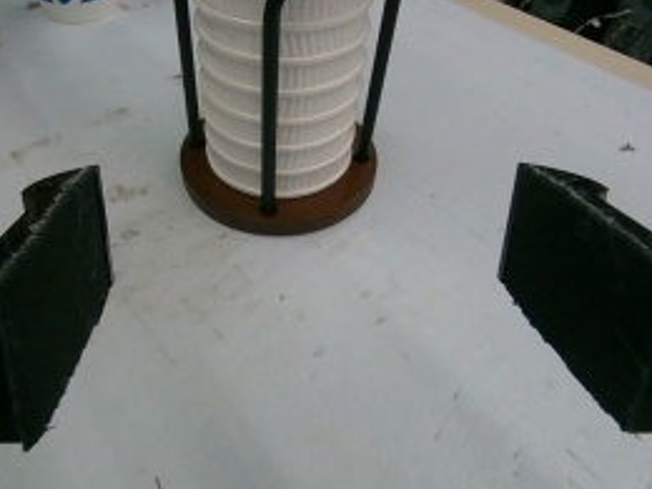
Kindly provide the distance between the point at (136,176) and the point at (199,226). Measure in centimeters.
Approximately 5.3cm.
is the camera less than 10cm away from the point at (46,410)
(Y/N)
Y
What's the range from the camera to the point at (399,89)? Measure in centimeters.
Depth: 36.7cm.
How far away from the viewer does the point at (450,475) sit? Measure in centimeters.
I'd say 20.2cm.
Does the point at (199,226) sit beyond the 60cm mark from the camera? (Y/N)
N
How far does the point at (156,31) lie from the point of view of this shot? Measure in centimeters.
The point at (156,31) sits about 39.7cm away.
